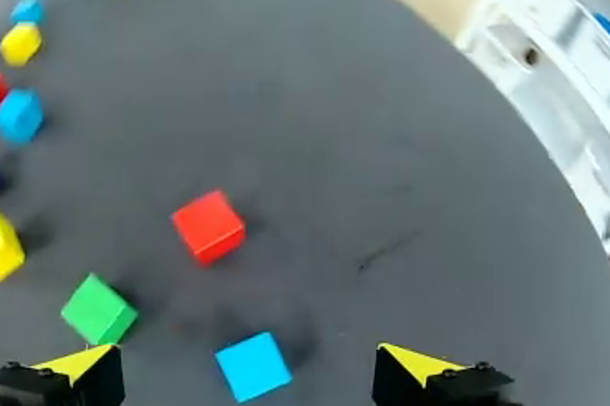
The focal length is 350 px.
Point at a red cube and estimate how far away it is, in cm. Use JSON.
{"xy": [211, 229], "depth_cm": 20.1}
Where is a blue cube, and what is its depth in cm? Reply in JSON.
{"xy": [252, 363], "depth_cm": 17.2}
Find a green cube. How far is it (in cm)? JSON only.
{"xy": [96, 312], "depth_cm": 17.3}
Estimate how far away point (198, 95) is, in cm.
28.3
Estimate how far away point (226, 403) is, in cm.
18.9
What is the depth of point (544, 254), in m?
0.26
